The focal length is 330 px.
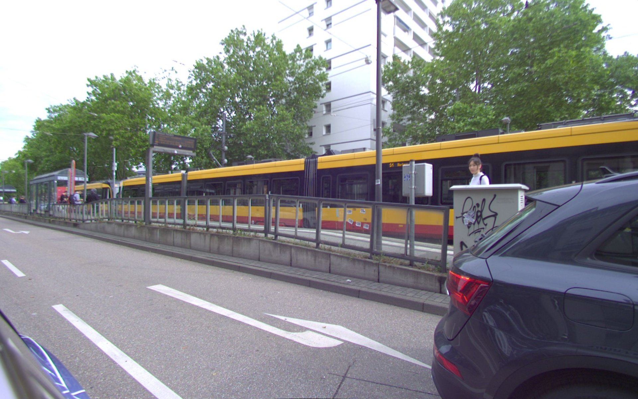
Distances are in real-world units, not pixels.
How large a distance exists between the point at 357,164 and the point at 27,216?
2825 cm

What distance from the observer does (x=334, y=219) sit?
13.3 metres

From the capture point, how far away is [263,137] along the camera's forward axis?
3579 centimetres

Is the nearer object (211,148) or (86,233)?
(86,233)

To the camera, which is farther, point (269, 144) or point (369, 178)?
point (269, 144)

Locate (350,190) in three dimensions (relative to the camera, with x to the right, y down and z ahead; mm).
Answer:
(1704, -345, 15552)

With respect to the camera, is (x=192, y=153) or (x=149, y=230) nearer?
(x=149, y=230)

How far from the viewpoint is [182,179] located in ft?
71.3

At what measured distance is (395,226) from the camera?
37.9 ft

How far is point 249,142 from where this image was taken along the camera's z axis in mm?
37524

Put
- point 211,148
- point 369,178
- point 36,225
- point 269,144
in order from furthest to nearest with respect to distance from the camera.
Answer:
point 211,148, point 269,144, point 36,225, point 369,178

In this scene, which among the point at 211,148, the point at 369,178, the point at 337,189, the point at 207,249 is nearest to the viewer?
the point at 207,249

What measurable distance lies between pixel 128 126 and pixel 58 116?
814 inches

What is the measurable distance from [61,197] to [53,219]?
1628 mm

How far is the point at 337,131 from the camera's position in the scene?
4263 cm

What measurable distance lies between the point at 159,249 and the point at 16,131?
130 ft

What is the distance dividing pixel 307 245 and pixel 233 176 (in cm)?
1241

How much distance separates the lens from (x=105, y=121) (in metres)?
41.5

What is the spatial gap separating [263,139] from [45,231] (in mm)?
20986

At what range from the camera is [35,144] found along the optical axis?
6453 centimetres

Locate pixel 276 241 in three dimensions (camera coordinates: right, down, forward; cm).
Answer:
(-78, 88, 692)

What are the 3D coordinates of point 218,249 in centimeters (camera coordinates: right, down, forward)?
(-237, 123, 818)

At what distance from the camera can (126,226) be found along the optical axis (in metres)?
12.2
